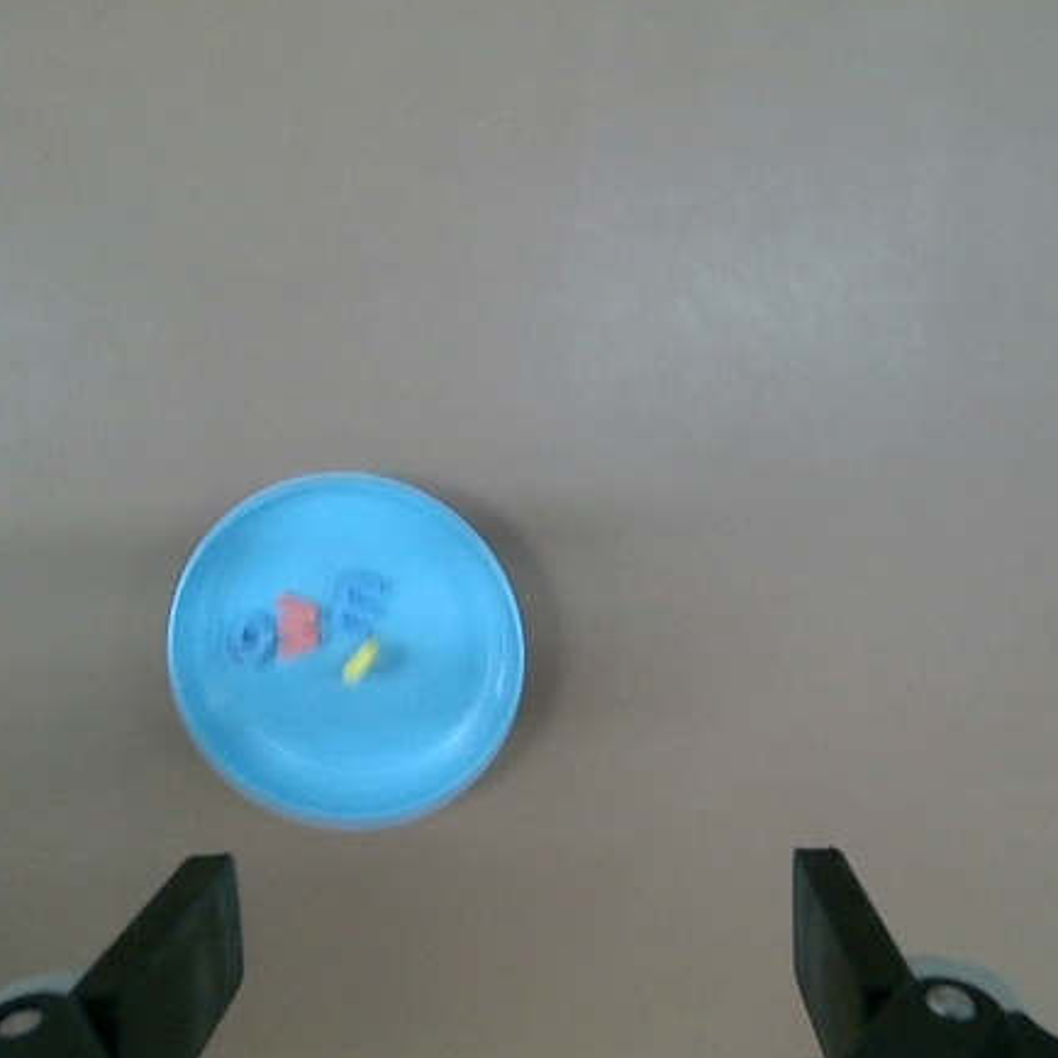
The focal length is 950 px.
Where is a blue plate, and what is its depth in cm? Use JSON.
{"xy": [344, 620], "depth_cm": 53.2}
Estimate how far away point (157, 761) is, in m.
0.56
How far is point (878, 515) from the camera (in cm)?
53.1
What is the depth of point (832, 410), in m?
0.52
